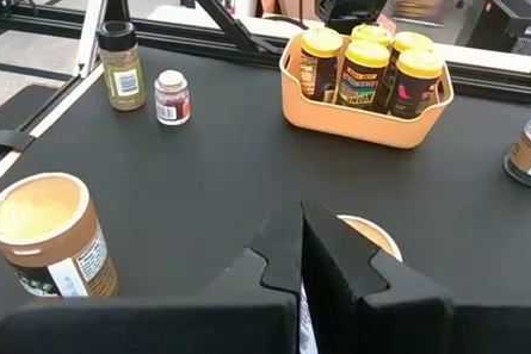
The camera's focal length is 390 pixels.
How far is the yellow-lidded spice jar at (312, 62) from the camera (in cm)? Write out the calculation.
Physical size ~ 4.8 cm
Opposite edges: (299, 61), (337, 66)
Size in pixels = sqrt((337 - 299)**2 + (66 - 61)**2) = 38 px
Depth = focal length * physical size / size in pixels = 390 * 4.8 / 38 = 49.3 cm
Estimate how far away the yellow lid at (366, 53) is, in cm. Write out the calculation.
Physical size ~ 4.6 cm
Opposite edges: (348, 49), (387, 58)
Size in pixels = sqrt((387 - 348)**2 + (58 - 49)**2) = 40 px
Depth = focal length * physical size / size in pixels = 390 * 4.6 / 40 = 44.8 cm
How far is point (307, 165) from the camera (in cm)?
45.0
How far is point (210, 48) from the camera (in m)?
0.618
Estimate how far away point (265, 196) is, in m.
0.409
